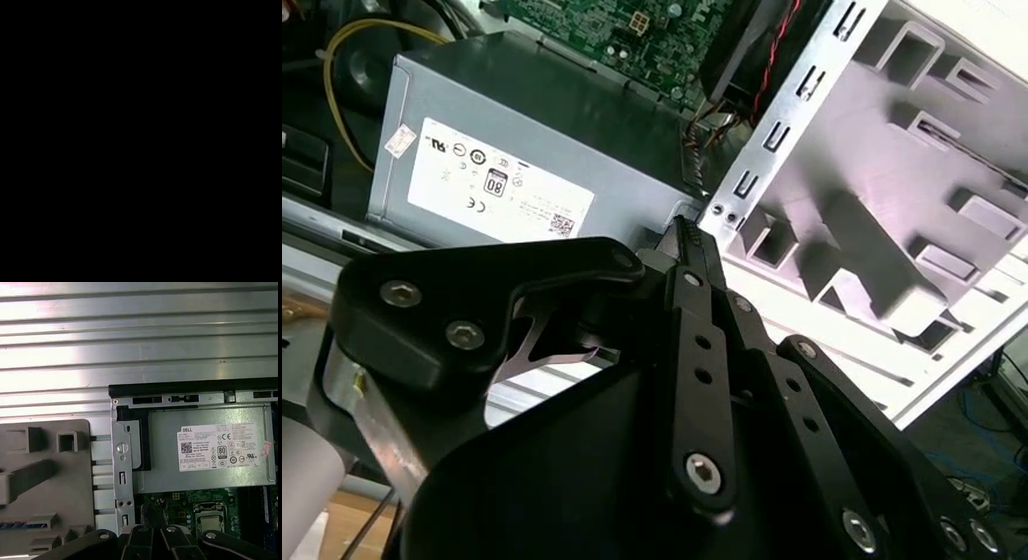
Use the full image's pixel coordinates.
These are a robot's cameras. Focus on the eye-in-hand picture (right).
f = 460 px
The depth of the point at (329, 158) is 21 cm.
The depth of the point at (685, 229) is 16 cm.
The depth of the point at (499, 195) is 21 cm.
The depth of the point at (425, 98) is 19 cm.
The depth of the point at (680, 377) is 8 cm.
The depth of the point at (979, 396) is 148 cm.
